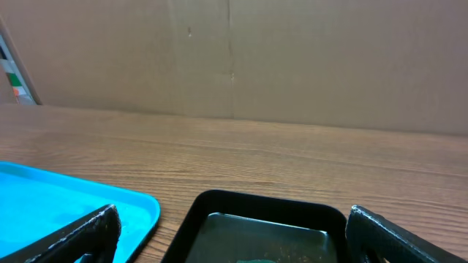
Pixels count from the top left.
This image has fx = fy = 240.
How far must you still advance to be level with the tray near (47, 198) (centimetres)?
22.6 centimetres
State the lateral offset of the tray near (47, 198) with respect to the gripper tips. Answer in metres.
left 0.299 metres
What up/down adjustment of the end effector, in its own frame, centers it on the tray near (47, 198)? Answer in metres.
down 0.187 metres
